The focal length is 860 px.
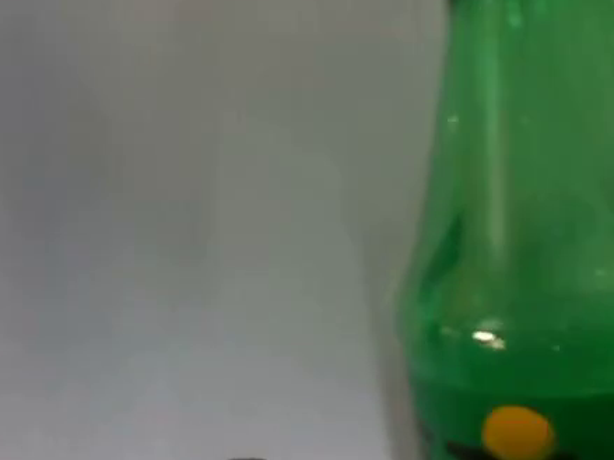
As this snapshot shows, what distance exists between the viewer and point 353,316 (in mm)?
177

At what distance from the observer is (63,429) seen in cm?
17.6

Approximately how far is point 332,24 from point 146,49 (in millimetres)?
37

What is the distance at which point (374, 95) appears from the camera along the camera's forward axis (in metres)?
0.174

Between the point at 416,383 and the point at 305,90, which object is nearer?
the point at 416,383

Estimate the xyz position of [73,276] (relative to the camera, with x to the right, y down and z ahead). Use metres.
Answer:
(-0.047, 0.009, 0.173)

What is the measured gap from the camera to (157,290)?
0.572 ft

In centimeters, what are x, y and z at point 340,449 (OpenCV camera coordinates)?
(0.7, 4.7, 18.0)

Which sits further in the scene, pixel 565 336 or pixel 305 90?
pixel 305 90

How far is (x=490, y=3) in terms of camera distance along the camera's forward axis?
16.7 cm

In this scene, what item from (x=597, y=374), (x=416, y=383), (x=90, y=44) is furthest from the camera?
(x=90, y=44)

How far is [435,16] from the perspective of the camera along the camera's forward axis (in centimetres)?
17.3

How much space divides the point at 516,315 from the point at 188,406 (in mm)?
76

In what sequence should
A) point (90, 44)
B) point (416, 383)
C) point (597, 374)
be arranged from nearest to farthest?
point (597, 374) → point (416, 383) → point (90, 44)

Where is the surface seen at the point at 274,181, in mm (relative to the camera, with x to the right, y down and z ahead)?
(-7, -10, 174)

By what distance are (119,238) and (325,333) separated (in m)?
0.046

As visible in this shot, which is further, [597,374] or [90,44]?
[90,44]

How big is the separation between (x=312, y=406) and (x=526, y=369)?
0.063 meters

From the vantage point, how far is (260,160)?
0.173 meters

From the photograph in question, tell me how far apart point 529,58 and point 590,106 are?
1.5 cm

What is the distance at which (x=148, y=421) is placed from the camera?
177mm

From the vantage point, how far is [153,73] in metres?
0.171
